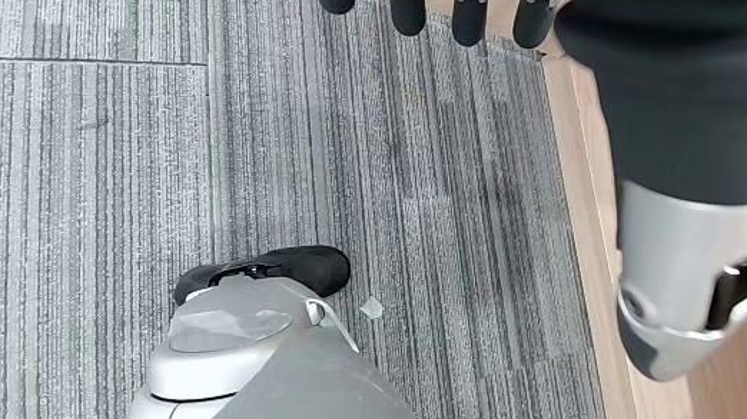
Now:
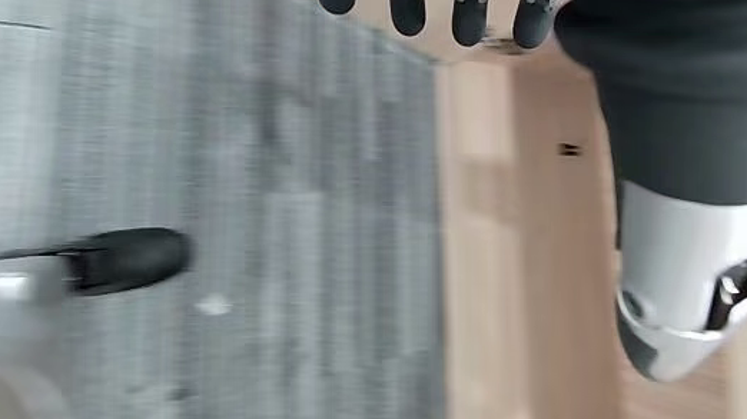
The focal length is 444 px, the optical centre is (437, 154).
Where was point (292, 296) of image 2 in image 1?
[438, 299]
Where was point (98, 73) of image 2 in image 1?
[251, 101]
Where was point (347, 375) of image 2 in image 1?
[498, 377]
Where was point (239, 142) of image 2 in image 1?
[373, 153]
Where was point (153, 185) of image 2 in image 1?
[308, 199]
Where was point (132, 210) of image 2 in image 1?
[293, 224]
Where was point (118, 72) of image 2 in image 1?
[267, 98]
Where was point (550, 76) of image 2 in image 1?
hidden
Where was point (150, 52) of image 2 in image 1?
[292, 77]
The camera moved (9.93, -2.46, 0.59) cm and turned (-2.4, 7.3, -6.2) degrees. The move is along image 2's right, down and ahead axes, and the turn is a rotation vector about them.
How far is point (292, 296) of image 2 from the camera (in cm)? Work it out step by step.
Match in image 1: (438, 299)
Lens distortion: small
Corrected for the turn = (438, 299) rotated by (2.4, -7.3, 6.2) degrees = (367, 276)
Parallax in x = 367 − 292 = 75 px
Pixels from centre = 367 − 437 = -70 px
Depth = (focal length × move right − pixels from centre × move ahead) ÷ parallax = (444 × 9.93 − (-70) × 0.59) ÷ 75 = (4408.92 − (-41.3)) ÷ 75 = 4450.22 ÷ 75 = 59.3 cm
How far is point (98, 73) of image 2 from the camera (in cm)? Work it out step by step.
Match in image 1: (251, 101)
Lens distortion: small
Corrected for the turn = (251, 101) rotated by (2.4, -7.3, 6.2) degrees = (187, 54)
Parallax in x = 187 − 98 = 89 px
Pixels from centre = 187 − 437 = -250 px
Depth = (focal length × move right − pixels from centre × move ahead) ÷ parallax = (444 × 9.93 − (-250) × 0.59) ÷ 89 = (4408.92 − (-147.5)) ÷ 89 = 4556.42 ÷ 89 = 51.2 cm
